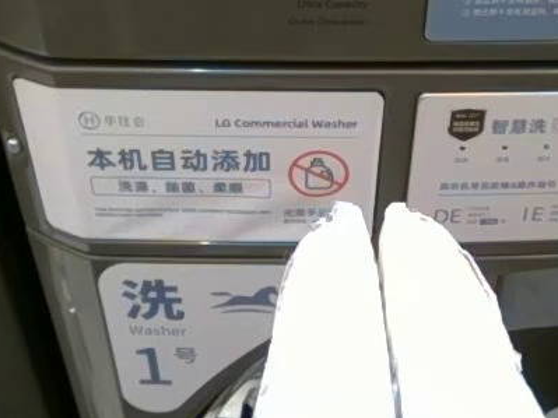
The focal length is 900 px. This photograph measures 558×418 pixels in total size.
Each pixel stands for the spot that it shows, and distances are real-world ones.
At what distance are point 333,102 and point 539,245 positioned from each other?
16.0 cm

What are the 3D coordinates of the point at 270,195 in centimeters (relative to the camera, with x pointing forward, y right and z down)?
(50.9, -0.5, -0.7)

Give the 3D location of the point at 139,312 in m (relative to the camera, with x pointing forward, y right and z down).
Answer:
(0.579, -0.089, 0.066)

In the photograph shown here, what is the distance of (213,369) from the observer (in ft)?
2.01

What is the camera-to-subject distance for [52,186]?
0.52m

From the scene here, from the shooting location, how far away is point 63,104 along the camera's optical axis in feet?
1.56

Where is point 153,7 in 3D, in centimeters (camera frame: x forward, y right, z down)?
(43.4, -5.9, -9.3)

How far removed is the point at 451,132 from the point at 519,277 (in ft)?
0.42

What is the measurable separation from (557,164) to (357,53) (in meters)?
0.13

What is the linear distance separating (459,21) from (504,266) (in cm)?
17.3

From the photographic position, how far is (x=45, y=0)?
0.43 metres

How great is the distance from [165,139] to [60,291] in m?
0.16

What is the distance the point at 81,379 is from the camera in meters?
0.65

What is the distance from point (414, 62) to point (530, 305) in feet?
0.68

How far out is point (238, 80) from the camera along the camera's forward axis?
46.2cm

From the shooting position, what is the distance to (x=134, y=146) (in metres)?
0.49

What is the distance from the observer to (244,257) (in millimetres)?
543

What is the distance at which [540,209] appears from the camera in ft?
1.69
